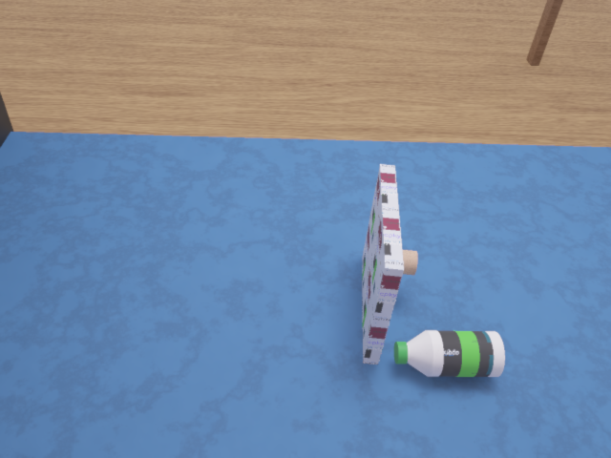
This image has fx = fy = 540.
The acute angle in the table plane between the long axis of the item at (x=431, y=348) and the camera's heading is 85°.
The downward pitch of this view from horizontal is 42°.
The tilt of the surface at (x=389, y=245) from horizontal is 0°.
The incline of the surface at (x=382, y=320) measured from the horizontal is 90°.
